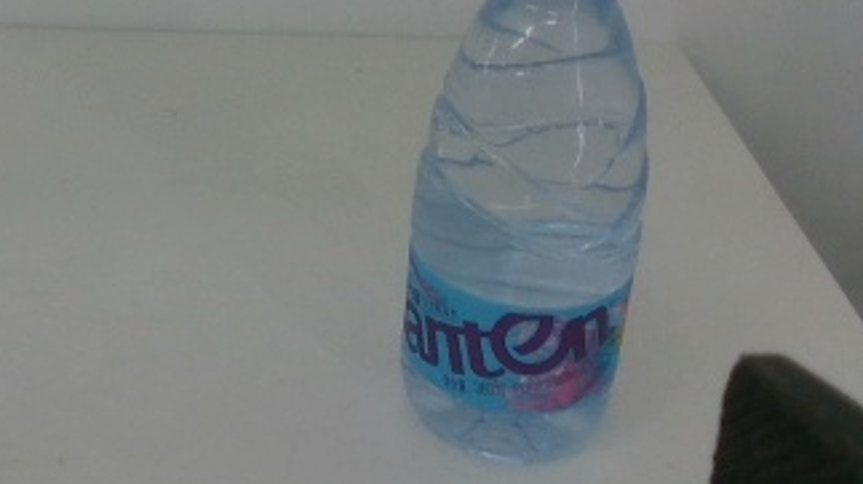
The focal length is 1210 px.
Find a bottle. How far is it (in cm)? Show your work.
Location: (530, 180)
Endpoints: (421, 163), (644, 191)
Apparent size = sqrt((644 - 421)**2 + (191 - 163)**2) = 225 px
Physical size ~ 6.3 cm
Distance = focal length * physical size / apparent size = 1210 * 6.3 / 225 = 33.9 cm
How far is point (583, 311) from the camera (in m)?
0.34
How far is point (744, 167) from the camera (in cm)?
55.3
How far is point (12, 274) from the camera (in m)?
0.45
